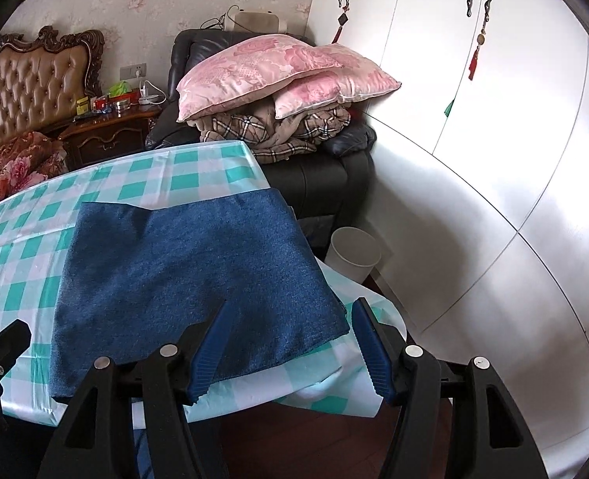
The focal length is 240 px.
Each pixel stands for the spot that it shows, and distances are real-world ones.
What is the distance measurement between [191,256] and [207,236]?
0.106 ft

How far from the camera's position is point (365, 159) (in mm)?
948

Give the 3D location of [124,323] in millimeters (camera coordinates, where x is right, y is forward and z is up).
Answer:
(-170, 186, -83)

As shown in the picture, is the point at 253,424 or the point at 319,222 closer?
the point at 253,424

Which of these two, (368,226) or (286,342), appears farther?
(368,226)

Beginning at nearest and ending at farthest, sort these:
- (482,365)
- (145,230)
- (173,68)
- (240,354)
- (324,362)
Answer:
1. (482,365)
2. (240,354)
3. (324,362)
4. (145,230)
5. (173,68)

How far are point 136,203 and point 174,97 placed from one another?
3.194 ft

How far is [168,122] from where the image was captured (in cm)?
72.2

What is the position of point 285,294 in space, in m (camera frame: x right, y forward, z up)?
(-0.009, 0.235, -0.054)

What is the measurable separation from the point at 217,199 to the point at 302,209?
0.62 meters

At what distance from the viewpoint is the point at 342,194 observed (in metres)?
0.94

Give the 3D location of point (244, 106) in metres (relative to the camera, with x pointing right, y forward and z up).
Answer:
(-0.180, 0.767, 0.480)

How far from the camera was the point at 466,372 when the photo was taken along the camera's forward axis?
0.06 meters

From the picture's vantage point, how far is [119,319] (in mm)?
187

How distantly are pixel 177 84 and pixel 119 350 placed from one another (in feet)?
4.20

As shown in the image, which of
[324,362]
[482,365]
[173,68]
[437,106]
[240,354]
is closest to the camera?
[482,365]

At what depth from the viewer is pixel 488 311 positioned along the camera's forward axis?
1.884 feet

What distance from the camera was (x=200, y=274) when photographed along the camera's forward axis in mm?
243

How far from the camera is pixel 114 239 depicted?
0.834ft

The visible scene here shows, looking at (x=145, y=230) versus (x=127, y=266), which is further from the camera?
(x=145, y=230)

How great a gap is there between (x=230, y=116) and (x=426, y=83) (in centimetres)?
70.5

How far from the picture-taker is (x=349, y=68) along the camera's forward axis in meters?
0.73

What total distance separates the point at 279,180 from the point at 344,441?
98.8cm
